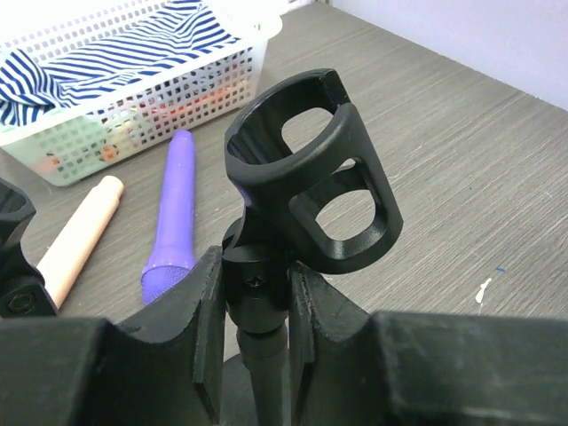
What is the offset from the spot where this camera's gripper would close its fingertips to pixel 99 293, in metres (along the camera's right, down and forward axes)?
(-0.157, 0.055, 0.190)

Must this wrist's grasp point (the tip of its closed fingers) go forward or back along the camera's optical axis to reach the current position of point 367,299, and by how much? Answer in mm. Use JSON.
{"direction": "forward", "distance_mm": 178}

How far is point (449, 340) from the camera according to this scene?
34 millimetres

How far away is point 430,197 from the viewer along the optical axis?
1.310 feet

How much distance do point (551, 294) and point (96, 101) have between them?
437 millimetres

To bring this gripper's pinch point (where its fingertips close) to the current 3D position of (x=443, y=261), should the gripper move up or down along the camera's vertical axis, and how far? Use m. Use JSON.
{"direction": "down", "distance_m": 0.025}

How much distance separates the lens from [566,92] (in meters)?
0.492

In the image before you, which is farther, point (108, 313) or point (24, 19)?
point (24, 19)

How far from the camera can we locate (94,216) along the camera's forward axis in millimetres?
360

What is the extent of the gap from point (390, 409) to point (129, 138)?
1.443 feet

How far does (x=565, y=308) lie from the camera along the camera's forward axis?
31.8cm

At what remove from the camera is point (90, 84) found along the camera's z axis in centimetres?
43.8

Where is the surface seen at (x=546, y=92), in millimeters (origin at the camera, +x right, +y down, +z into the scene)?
(336, -154, 507)

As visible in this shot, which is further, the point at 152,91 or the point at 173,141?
the point at 173,141

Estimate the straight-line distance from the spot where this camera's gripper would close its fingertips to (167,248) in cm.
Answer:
18.9

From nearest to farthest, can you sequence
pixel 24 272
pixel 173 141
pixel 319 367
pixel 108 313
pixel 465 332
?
pixel 465 332 → pixel 319 367 → pixel 24 272 → pixel 108 313 → pixel 173 141

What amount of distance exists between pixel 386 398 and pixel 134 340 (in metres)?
0.027

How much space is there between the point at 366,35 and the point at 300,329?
2.068ft

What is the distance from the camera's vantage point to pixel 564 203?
0.388 metres

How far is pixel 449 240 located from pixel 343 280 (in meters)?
0.110

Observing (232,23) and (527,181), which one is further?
(232,23)

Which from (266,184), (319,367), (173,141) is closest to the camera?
(319,367)

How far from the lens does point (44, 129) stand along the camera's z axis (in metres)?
0.336

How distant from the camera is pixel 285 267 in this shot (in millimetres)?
131

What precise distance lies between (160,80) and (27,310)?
0.282 meters

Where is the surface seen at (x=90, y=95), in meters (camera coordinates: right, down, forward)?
(-0.218, -0.132, 0.417)

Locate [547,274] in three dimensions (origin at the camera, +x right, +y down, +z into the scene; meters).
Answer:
(0.225, 0.053, 0.338)
